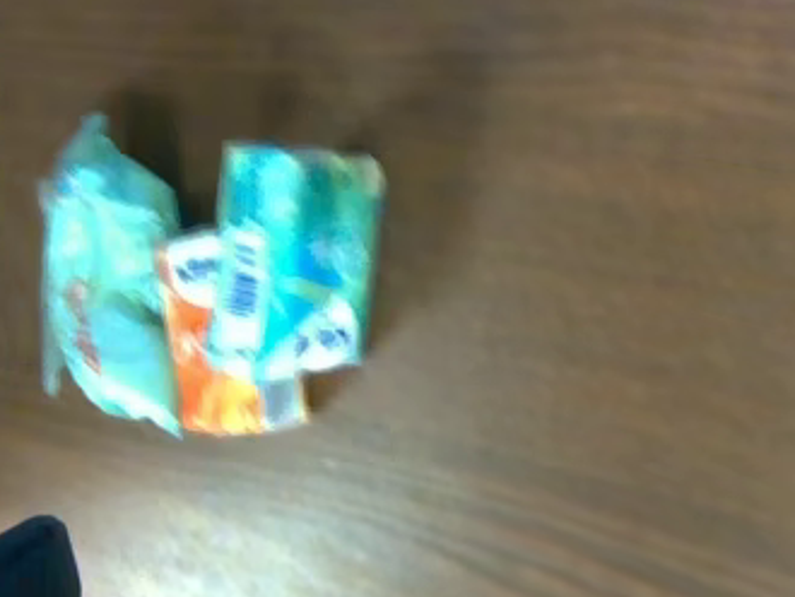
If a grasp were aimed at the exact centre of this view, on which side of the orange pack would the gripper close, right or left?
right
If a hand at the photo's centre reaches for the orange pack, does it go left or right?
left
